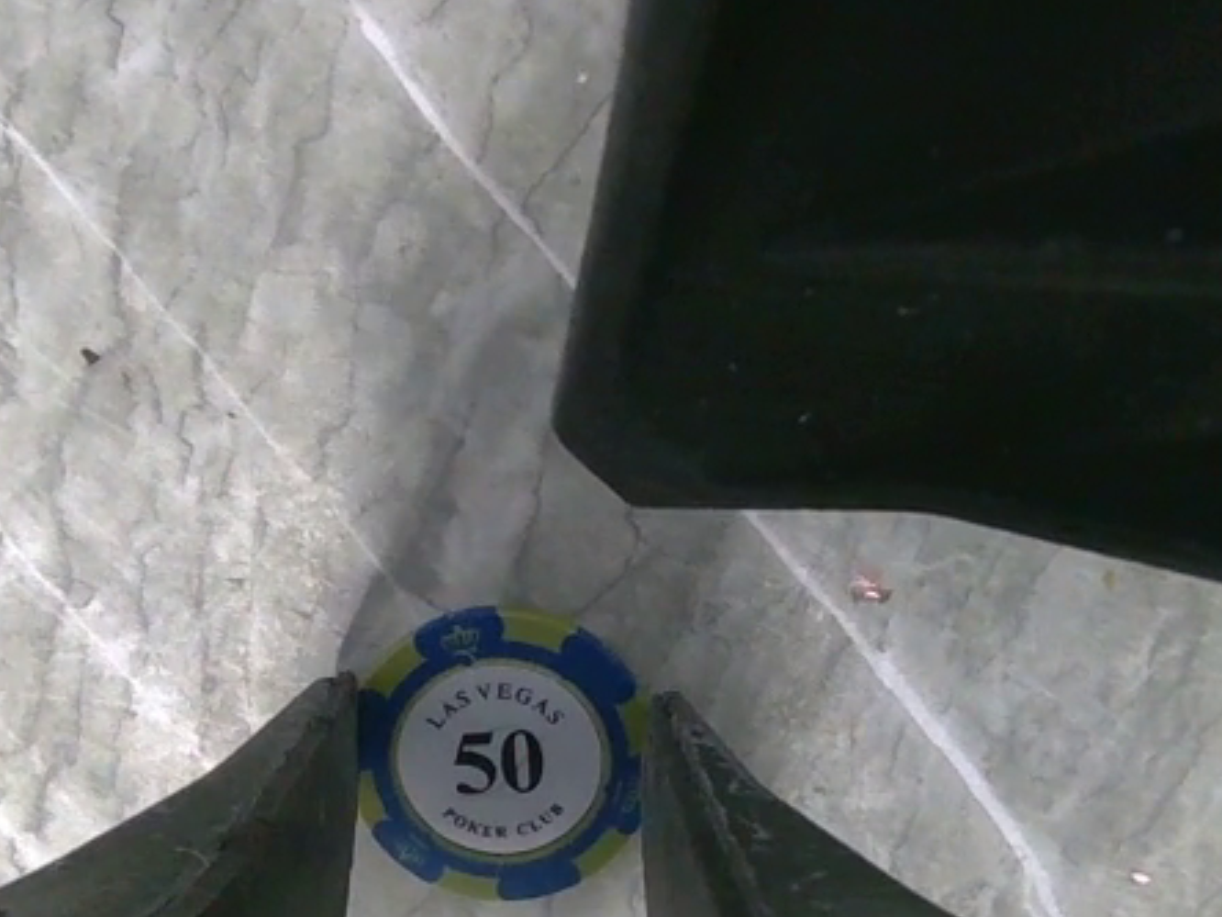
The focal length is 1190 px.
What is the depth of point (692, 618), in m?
0.15
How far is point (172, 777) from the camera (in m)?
0.16
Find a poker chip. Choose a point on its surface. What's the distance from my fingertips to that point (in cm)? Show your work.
Where the fingertips would meet: pixel (506, 711), depth ~ 14.9 cm
Poker chip: pixel (496, 703), depth ~ 15.0 cm
Forward = object depth - fingertip depth = 15.0 - 14.9 = 0.1 cm
Right of the fingertips ~ -0.1 cm
Down from the fingertips ~ -0.1 cm
Straight-line distance = sqrt(forward**2 + right**2 + down**2) = sqrt(0.1**2 + (-0.1)**2 + (-0.1)**2) = 0.2 cm
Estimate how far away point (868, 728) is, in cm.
15.3
